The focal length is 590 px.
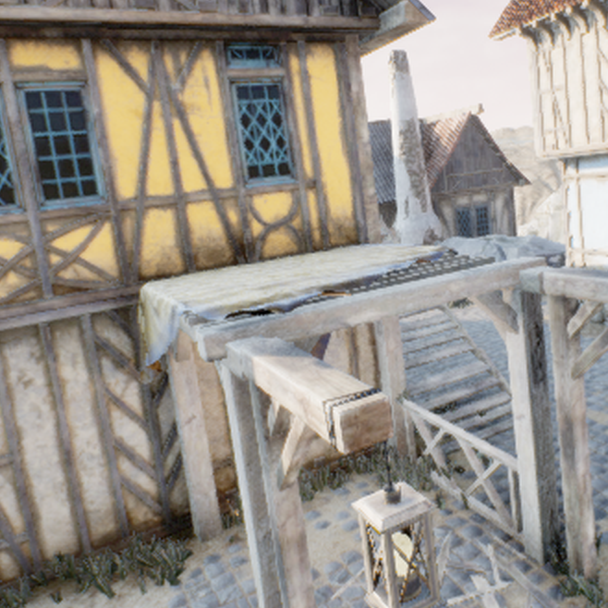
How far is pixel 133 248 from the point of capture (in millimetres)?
7029

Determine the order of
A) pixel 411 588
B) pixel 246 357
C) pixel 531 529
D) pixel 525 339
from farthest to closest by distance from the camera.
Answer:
pixel 531 529 > pixel 525 339 > pixel 246 357 > pixel 411 588

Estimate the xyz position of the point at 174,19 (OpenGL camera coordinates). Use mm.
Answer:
(-1396, 3168, -6552)

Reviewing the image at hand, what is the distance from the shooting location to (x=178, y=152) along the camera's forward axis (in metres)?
7.07

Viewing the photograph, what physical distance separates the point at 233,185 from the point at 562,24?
8.70 metres

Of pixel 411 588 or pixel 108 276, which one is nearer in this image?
pixel 411 588

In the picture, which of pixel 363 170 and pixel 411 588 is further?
pixel 363 170

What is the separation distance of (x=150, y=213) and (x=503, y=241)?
14371 mm

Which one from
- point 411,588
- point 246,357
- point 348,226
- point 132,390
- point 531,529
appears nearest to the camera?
point 411,588

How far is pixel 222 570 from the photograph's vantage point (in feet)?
22.4

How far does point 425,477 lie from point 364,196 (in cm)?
383

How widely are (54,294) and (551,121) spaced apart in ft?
35.8

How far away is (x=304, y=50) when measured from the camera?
7.40 meters

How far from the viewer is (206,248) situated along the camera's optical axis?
7349mm

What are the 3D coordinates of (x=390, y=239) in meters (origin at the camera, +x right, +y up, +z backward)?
(1.78, 1.32, -11.59)

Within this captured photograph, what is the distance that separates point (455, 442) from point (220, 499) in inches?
129

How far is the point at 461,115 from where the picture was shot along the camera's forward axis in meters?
20.8

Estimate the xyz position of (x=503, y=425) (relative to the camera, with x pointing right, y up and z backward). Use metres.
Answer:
(3.04, -1.81, -8.74)

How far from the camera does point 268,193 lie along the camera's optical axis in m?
7.54

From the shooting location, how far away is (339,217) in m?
7.94

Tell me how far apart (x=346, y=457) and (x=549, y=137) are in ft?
29.3

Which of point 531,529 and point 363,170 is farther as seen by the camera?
point 363,170

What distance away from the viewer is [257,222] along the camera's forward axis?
297 inches
